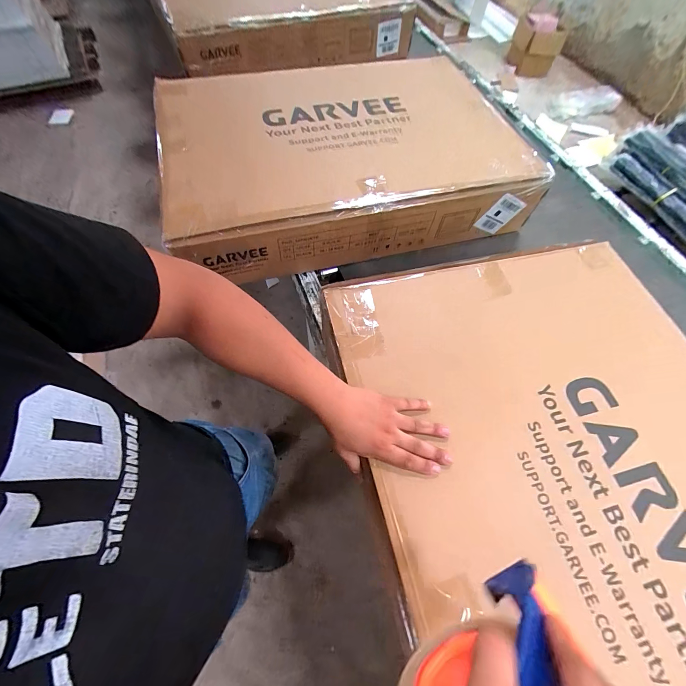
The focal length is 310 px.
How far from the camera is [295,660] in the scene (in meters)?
1.036

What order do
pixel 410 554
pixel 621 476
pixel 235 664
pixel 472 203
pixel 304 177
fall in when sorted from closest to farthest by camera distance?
pixel 410 554 < pixel 621 476 < pixel 472 203 < pixel 304 177 < pixel 235 664

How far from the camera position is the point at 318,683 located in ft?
3.338

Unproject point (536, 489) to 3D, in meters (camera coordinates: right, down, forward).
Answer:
(0.261, 0.197, 0.413)

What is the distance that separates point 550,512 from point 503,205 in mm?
675

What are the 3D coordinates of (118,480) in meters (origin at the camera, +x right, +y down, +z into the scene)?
(-0.150, 0.092, 0.205)

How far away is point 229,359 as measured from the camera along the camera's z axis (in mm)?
360

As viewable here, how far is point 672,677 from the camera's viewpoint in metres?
0.335

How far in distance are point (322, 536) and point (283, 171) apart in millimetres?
1296

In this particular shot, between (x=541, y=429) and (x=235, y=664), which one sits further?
(x=235, y=664)

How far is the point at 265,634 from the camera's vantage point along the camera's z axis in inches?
42.11

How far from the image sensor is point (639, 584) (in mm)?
369

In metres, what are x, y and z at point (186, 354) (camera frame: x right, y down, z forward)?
(-0.757, 0.055, 1.484)

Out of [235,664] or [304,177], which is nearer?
[304,177]

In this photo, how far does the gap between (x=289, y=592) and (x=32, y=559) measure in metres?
1.296

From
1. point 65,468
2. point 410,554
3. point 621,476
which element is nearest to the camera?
point 65,468

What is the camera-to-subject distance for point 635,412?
472 mm

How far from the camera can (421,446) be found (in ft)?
1.364

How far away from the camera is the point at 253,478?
66.2cm

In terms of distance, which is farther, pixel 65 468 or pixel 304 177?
pixel 304 177

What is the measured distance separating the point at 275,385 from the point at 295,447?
106.6 cm

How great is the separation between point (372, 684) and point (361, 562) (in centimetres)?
32.9

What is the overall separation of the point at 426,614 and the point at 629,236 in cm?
113.8
